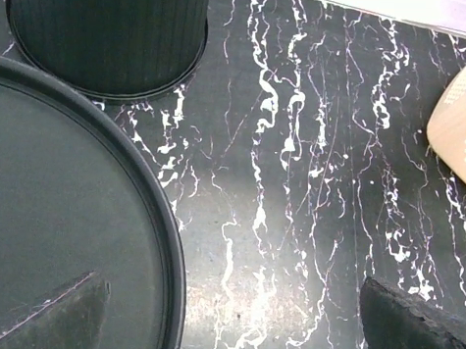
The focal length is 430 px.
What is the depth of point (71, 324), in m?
0.117
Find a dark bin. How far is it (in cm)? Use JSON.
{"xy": [114, 36], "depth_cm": 41.4}
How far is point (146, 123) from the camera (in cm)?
49.9
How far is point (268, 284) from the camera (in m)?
0.482
